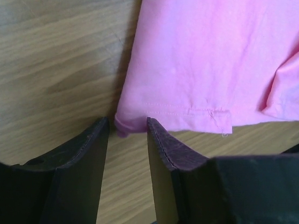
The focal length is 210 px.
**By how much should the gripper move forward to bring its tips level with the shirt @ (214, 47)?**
The shirt @ (214, 47) is 1.8in ahead.

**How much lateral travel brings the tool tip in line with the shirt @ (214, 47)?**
Roughly 2.6in right.

